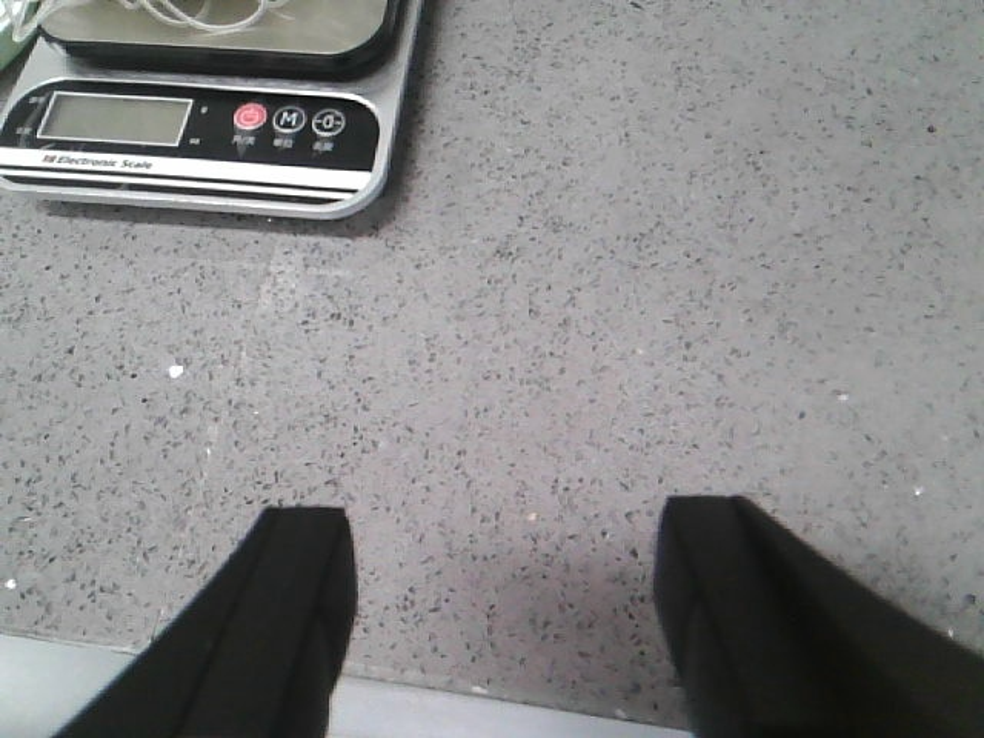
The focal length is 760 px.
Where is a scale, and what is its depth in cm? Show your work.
Location: (268, 119)
Opposite edges: (211, 33), (211, 209)
Size in pixels = 209 − 33 = 176 px
Real size ≈ 6.7 cm
Depth = focal length × real size / size in pixels = 760 × 6.7 / 176 = 28.9 cm
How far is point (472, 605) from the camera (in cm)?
22.5
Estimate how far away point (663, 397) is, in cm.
25.1
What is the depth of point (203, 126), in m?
0.278
